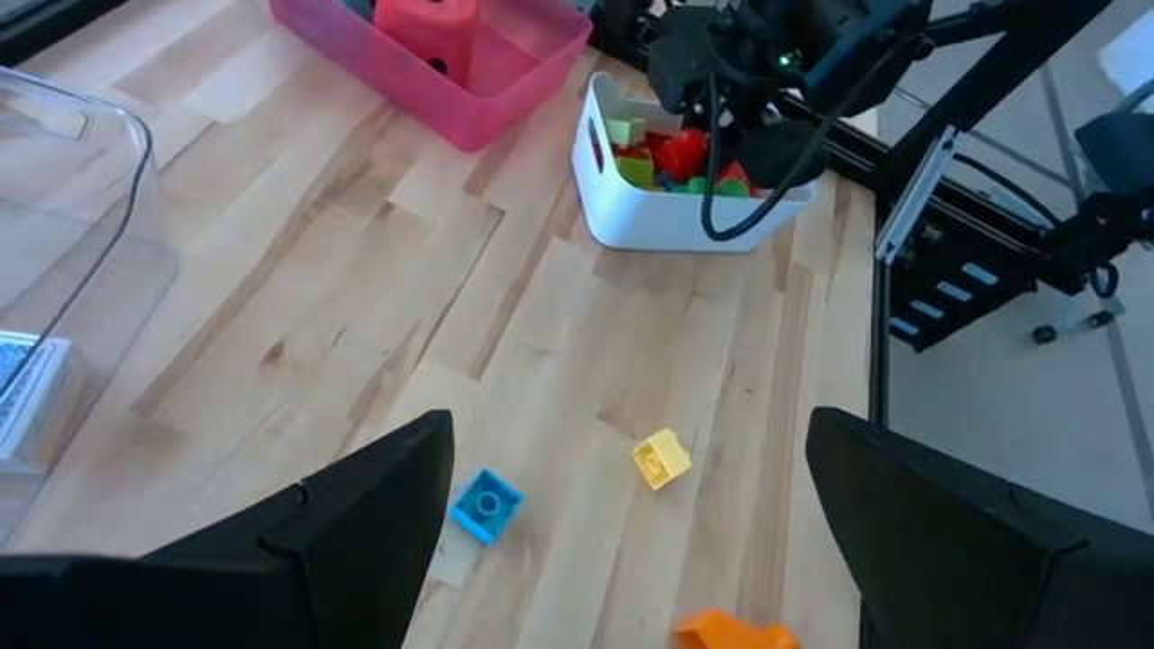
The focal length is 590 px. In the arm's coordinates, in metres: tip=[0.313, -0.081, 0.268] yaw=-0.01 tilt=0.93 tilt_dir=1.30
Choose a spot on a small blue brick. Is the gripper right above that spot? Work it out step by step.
Small blue brick: at (487, 505)
Where the gripper would land: (447, 596)
Error right in the image ≈ 0.017 m
Error up in the image ≈ 0.051 m
Image right, in the arm's axes = (cos(yaw), sin(yaw)) = (cos(-0.01), sin(-0.01)) = (1.000, -0.010)
Image up, in the arm's axes = (-sin(yaw), cos(yaw)) = (0.010, 1.000)
Move = error right × image right + error up × image up = 0.017 × (1.000, -0.010) + 0.051 × (0.010, 1.000) = (0.018, 0.051) m
New position = tip + move = (0.313, -0.081) + (0.018, 0.051) = (0.331, -0.030) m
Distance to move = √(0.018² + 0.051²) = 0.054 m
Lined up (within 0.02 m)? 0.054 ≥ 0.02, so no
